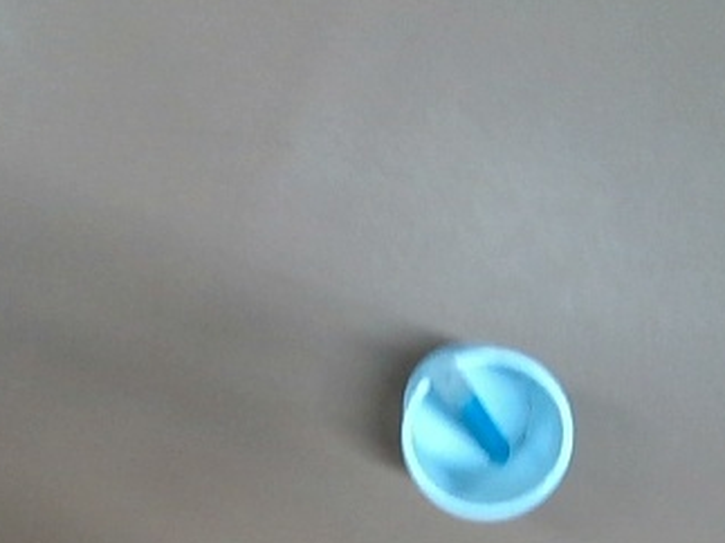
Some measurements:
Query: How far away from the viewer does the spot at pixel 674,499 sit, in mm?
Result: It's roughly 555 millimetres from the lens.
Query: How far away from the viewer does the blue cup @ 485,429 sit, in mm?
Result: It's roughly 547 millimetres from the lens.
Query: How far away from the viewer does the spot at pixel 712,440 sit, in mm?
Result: It's roughly 554 millimetres from the lens.
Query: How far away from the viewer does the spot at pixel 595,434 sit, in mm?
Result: It's roughly 555 millimetres from the lens.
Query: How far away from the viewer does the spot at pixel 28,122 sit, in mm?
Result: It's roughly 553 millimetres from the lens.
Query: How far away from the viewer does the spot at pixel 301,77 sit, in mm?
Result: It's roughly 551 millimetres from the lens.
